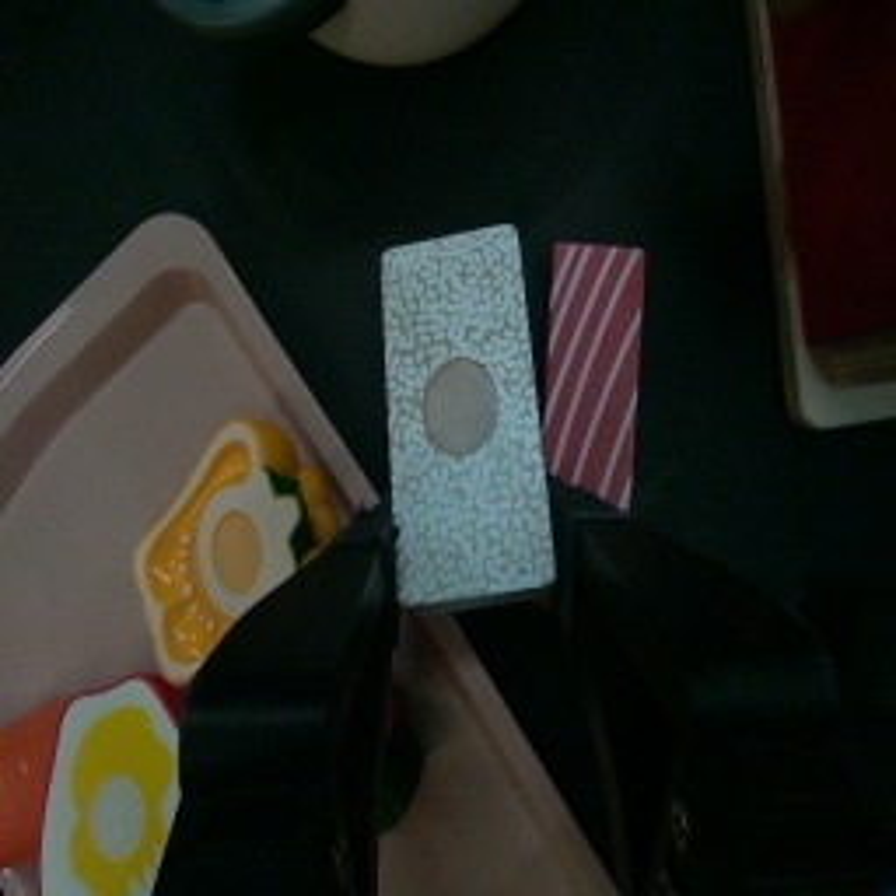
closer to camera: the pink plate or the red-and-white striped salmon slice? the red-and-white striped salmon slice
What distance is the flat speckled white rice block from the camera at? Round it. roughly 13 cm
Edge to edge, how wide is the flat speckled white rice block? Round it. roughly 3 cm
